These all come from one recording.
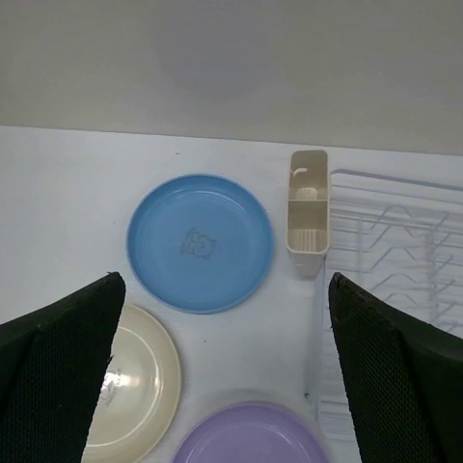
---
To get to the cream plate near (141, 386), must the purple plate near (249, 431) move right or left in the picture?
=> left
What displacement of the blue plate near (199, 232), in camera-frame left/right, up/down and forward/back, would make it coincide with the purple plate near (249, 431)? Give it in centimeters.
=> right by 6.9, down by 24.2, back by 8.4
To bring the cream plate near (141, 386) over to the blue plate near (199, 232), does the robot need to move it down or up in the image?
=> up
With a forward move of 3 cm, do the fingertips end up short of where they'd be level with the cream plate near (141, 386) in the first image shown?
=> yes
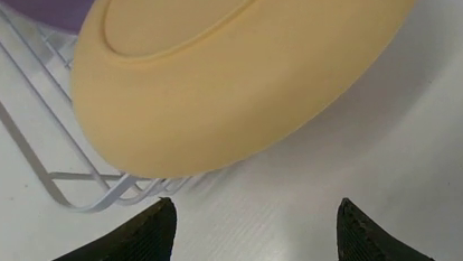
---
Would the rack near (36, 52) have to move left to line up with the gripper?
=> no
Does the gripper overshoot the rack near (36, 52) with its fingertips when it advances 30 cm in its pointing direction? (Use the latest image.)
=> yes
